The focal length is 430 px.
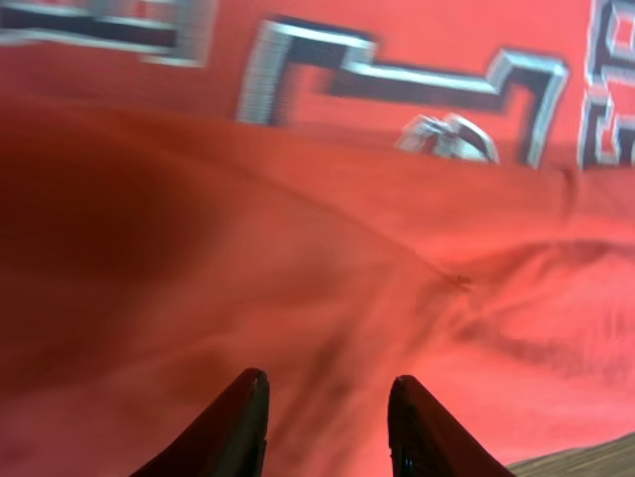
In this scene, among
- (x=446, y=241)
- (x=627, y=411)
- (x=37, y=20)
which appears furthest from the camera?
(x=627, y=411)

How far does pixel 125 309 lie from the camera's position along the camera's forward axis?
0.117 metres

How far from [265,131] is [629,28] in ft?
0.458

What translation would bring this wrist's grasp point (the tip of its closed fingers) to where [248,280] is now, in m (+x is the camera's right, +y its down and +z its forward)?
(-0.022, -0.022, 0.030)

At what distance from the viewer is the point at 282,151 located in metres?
0.121

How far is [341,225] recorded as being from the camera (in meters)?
0.131

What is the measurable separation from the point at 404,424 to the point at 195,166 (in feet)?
0.264

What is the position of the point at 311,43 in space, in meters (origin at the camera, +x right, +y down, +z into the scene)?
(-0.002, -0.053, 0.118)

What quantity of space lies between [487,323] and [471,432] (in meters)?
0.045

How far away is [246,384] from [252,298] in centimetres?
4.5

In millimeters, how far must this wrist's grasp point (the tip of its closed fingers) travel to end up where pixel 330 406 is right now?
53

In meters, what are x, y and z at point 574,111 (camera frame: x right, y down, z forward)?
(0.093, -0.046, 0.151)

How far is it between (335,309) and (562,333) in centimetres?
10.2

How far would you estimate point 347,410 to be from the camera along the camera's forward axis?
0.145 m

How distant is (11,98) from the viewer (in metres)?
0.100

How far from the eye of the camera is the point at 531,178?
0.150 meters

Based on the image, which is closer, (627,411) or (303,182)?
(303,182)

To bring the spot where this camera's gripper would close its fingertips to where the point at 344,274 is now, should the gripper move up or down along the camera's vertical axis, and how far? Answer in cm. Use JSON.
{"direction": "up", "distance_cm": 2.3}

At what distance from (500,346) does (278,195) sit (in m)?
0.105

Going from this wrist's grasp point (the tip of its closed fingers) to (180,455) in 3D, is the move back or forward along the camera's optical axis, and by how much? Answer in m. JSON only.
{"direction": "back", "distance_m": 0.036}

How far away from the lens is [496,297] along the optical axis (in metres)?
0.156

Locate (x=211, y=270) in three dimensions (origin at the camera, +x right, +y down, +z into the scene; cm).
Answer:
(-3.0, 0.9, 12.2)

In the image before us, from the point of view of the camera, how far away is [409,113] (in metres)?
0.131

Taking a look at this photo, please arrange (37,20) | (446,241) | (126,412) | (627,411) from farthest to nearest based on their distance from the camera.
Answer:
(627,411) > (446,241) > (126,412) > (37,20)

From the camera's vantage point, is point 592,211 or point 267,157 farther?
point 592,211

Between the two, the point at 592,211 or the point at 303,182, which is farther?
the point at 592,211

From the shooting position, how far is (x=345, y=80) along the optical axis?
0.402 feet
